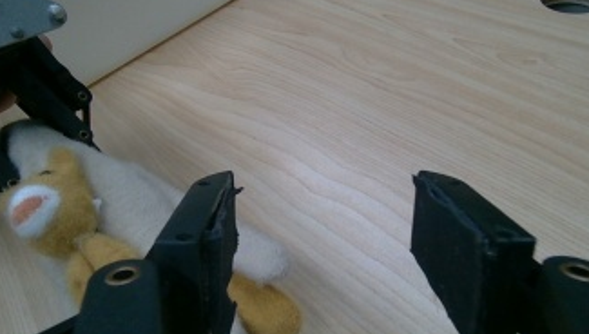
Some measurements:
Is the spot at (82,149) further away from the camera than the spot at (437,29)?

no

Is the spot at (9,180) further away from the camera than the spot at (330,182)?

no

Is the spot at (13,322) further away from the camera than the spot at (118,22)?

no

Let me know the depth of the spot at (29,51).

~20.7 centimetres

